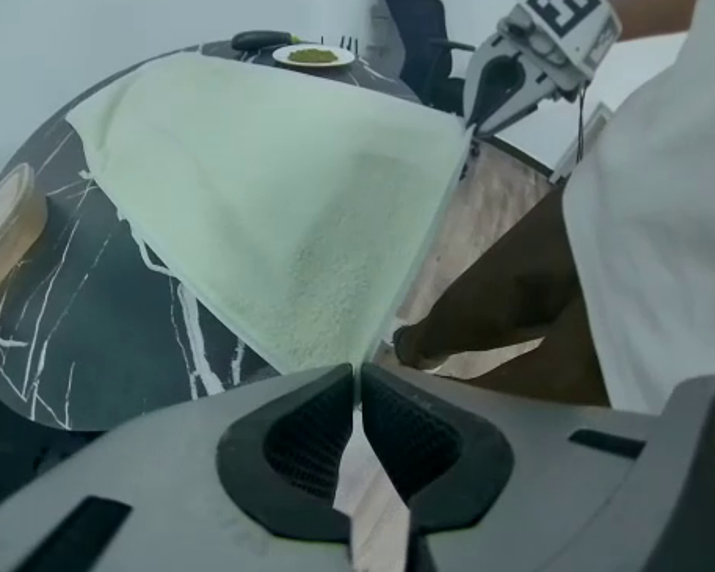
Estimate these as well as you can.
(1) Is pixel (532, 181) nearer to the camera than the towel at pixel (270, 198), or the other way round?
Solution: towel at pixel (270, 198)
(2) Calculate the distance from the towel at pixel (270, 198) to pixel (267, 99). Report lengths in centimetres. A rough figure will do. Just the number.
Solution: 17
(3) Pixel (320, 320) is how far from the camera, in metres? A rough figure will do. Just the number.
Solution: 0.14
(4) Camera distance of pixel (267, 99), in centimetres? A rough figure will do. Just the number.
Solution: 21
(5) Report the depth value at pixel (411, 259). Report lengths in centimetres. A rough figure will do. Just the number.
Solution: 16
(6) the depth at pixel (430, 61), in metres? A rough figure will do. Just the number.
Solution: 0.87
